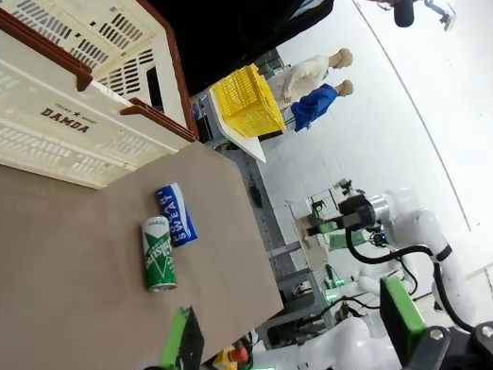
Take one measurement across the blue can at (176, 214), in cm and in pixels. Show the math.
Physical size ~ 12.6 cm
Opposite edges: (166, 186), (186, 242)
Size in the image = sqrt((186 - 166)**2 + (242 - 186)**2) = 59 px
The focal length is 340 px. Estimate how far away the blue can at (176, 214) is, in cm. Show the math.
Depth = focal length * physical size / size in the image = 340 * 12.6 / 59 = 72.6 cm
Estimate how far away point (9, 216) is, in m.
0.341
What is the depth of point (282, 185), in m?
4.118
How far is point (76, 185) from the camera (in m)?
0.489
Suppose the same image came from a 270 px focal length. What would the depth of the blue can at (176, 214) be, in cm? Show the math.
Depth = focal length * physical size / size in the image = 270 * 12.6 / 59 = 57.7 cm
